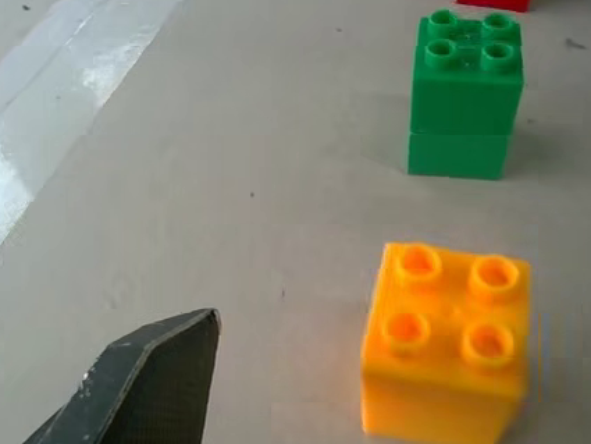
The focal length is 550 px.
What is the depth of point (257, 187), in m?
0.17
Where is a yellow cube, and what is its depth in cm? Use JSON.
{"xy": [448, 347], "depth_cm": 10.3}
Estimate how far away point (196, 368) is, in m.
0.09
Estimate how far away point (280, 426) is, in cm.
12.5
